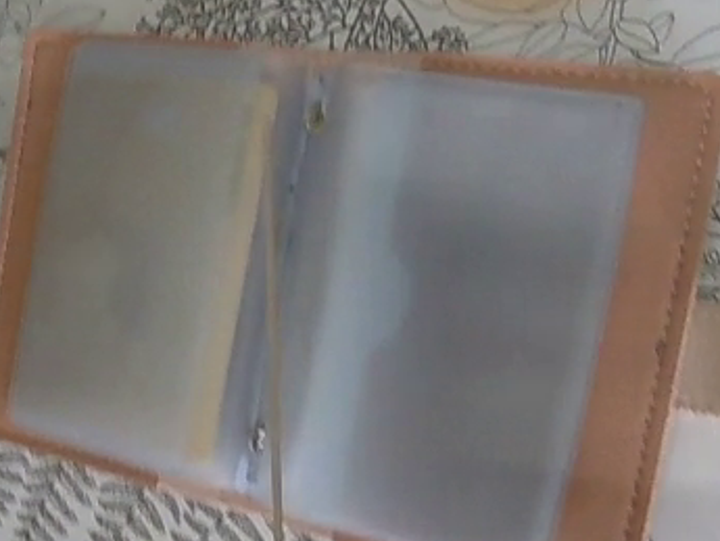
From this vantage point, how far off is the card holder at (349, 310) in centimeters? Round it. 18 cm
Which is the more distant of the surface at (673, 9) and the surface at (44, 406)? The surface at (44, 406)
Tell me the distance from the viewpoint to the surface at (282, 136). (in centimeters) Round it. 19 cm
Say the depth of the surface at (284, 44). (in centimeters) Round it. 19 cm
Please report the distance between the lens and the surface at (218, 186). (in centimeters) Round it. 19 cm
